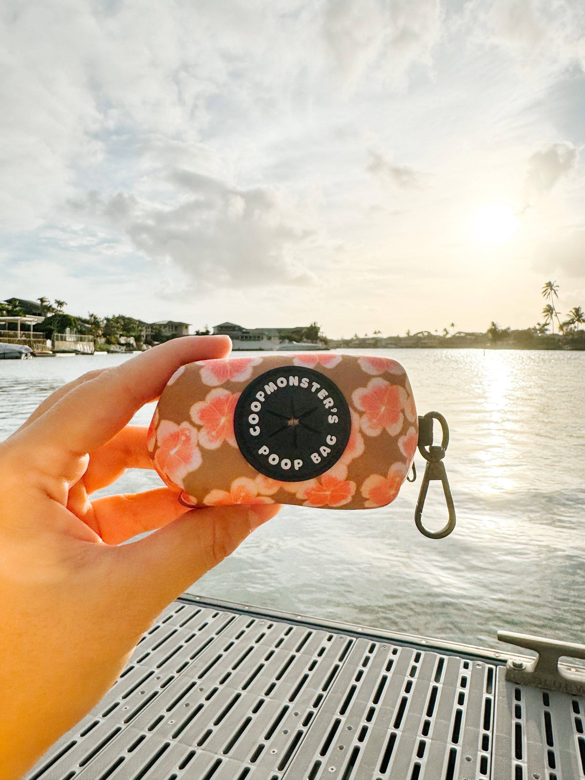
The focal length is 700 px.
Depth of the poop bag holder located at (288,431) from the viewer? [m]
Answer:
0.231 m
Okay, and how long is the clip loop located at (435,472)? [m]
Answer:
0.046 m
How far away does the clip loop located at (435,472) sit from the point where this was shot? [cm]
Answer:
25.6 cm
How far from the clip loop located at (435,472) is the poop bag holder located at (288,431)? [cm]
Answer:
6.1 cm
